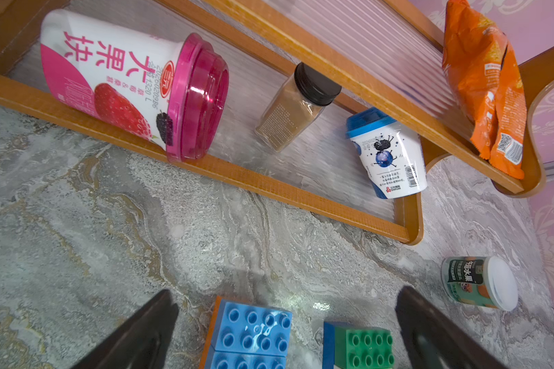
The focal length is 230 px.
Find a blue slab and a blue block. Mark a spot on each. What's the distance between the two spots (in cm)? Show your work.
Blue slab: pixel (329, 325), depth: about 25.5 cm
Blue block: pixel (252, 330), depth: about 19.0 cm
Gap in the image plane: about 8.5 cm
Depth gap = 25.5 - 19.0 = 6.5 cm
Distance = sqrt(gap in the image plane^2 + depth gap^2) = sqrt(8.5^2 + 6.5^2) = 10.7 cm
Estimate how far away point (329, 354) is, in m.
0.243
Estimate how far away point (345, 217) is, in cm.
29.1
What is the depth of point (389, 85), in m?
0.184
